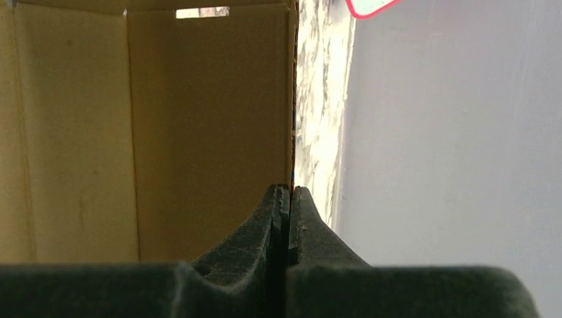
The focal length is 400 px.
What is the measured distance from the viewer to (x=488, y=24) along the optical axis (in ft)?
1.640

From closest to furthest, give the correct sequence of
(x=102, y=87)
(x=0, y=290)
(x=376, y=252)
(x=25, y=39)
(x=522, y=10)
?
(x=0, y=290), (x=25, y=39), (x=102, y=87), (x=522, y=10), (x=376, y=252)

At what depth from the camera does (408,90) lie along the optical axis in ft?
1.883

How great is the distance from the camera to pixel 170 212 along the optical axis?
0.211 m

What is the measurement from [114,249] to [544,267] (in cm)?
56.6

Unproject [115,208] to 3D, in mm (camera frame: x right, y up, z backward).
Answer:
(-86, -25, -214)

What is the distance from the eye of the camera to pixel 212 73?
18.3 cm

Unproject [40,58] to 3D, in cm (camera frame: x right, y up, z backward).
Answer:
(-10.5, 4.4, -17.8)

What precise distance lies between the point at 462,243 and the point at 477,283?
62.5cm

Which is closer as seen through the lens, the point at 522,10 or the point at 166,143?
the point at 166,143

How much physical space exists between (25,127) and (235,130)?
0.089 m

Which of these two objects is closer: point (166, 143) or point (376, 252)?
point (166, 143)

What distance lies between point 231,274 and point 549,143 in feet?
1.831

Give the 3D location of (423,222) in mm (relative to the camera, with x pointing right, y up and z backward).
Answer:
(222, -99, -613)

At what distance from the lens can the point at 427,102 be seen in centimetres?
56.5

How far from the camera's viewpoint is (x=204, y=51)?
0.182 meters

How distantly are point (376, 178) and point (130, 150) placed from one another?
0.482 metres

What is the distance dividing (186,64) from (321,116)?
351mm

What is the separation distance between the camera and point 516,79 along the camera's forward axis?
49.9 cm

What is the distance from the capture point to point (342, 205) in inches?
26.67

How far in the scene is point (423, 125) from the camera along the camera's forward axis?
1.889 ft

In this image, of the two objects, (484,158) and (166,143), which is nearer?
(166,143)

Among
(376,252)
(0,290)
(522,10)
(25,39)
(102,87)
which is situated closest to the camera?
(0,290)
